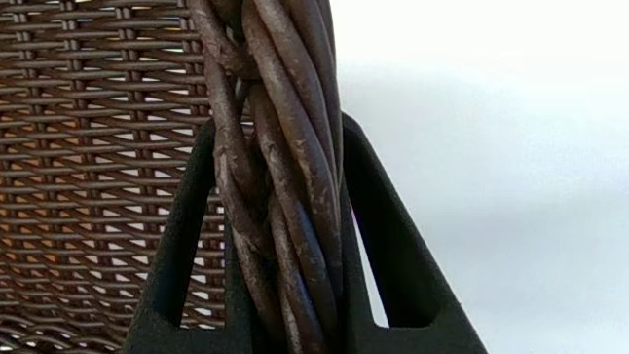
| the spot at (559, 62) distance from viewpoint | 37.2 cm |
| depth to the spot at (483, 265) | 37.6 cm |
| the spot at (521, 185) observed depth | 37.4 cm |
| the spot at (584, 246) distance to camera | 37.5 cm |
